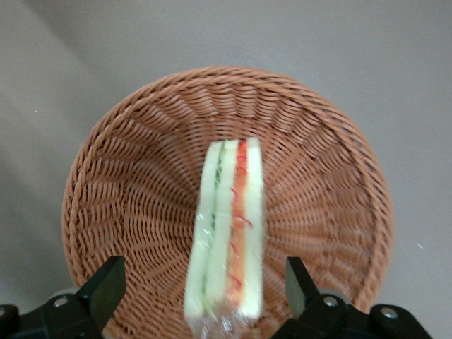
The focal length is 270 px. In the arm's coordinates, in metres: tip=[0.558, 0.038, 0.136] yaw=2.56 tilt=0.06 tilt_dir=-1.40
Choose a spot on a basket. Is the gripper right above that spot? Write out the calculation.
Basket: at (131, 193)
Going straight down, the gripper lands at: (212, 241)
Error right in the picture: about -0.093 m
Error up in the picture: about 0.018 m
Picture right, in the arm's axes = (cos(yaw), sin(yaw)) = (cos(2.56), sin(2.56)) = (-0.836, 0.549)
Picture up, in the arm's axes = (-sin(yaw), cos(yaw)) = (-0.549, -0.836)
Move = error right * picture right + error up * picture up = -0.093 * (-0.836, 0.549) + 0.018 * (-0.549, -0.836) = (0.068, -0.066) m
Goal = tip + move = (0.558, 0.038) + (0.068, -0.066) = (0.626, -0.028) m
Distance to move = sqrt(0.068^2 + (-0.066)^2) = 0.095 m
Lined up (within 0.02 m)? 0.095 >= 0.02, so no
